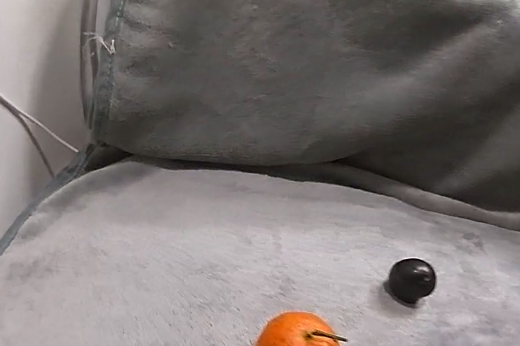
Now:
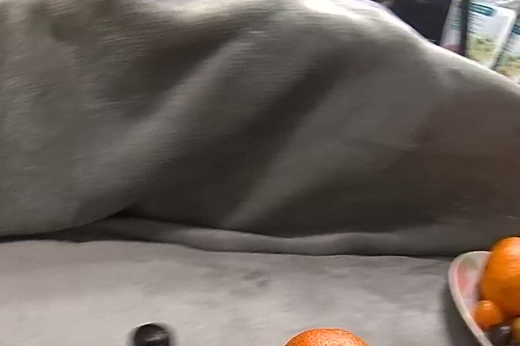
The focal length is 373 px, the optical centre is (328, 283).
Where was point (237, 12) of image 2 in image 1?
[485, 0]
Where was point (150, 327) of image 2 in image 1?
[416, 261]
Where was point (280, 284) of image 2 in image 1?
[491, 247]
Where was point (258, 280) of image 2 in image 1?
[473, 241]
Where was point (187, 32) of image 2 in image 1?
[448, 6]
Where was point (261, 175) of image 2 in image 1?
[478, 148]
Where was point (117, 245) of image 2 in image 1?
[338, 189]
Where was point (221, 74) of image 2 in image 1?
[471, 50]
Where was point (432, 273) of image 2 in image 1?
out of view
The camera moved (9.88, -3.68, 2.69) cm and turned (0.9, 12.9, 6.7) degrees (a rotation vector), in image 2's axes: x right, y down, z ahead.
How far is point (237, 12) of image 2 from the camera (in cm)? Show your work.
In image 1: (485, 0)
Lens distortion: too large to triangulate
Depth: about 18.2 cm
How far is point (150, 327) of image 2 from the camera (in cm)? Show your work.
In image 1: (416, 261)
Lens distortion: too large to triangulate
Depth: about 18.8 cm
